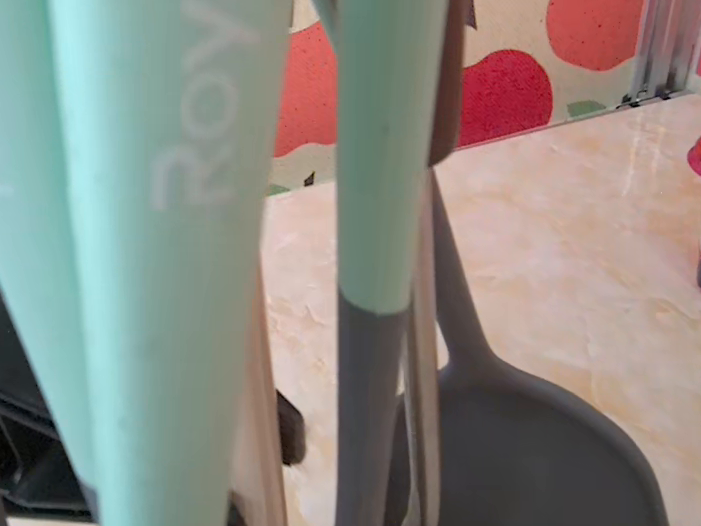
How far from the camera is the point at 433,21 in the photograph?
0.074 metres

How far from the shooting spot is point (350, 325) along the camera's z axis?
10.1 centimetres

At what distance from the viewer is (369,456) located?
11.5 cm

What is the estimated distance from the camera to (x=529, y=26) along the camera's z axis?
2.319 ft

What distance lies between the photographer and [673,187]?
61.9 centimetres

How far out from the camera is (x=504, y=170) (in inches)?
25.68
